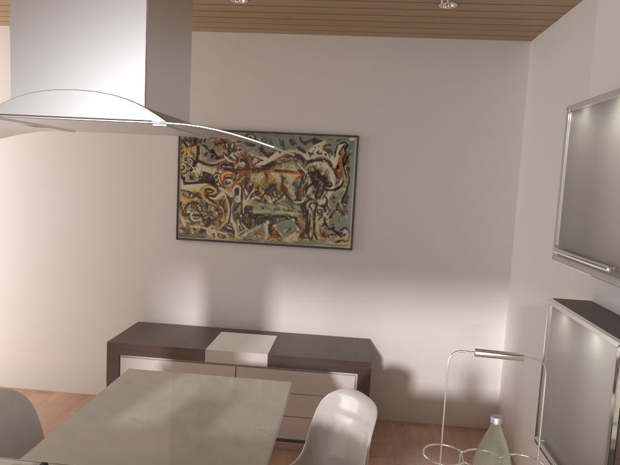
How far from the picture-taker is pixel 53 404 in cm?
388

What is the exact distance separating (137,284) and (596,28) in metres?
3.26

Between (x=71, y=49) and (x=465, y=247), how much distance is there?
10.5ft

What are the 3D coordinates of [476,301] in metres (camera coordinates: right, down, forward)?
(1.17, 0.49, 3.77)

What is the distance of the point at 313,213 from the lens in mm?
3793

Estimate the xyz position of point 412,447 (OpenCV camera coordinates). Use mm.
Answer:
(673, 1411, 3520)

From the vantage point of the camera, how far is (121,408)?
7.11ft

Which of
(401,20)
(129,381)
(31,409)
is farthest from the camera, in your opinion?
(401,20)

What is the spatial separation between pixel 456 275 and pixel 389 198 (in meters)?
0.72

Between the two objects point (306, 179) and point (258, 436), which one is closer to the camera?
point (258, 436)

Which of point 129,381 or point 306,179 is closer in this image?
point 129,381

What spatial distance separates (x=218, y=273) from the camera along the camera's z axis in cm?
391

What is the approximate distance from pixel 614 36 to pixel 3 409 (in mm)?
2774

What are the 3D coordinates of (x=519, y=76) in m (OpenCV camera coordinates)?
(1.40, -1.04, 3.60)

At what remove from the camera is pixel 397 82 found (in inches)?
144

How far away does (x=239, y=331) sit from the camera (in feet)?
12.6

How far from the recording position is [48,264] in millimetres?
4015

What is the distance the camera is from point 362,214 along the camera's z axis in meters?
3.78

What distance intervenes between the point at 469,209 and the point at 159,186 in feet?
7.23

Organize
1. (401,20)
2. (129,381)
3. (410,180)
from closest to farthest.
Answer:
(129,381) → (401,20) → (410,180)

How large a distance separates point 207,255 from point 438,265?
1.65m

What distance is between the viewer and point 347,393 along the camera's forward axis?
7.43 feet

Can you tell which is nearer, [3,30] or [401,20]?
[401,20]
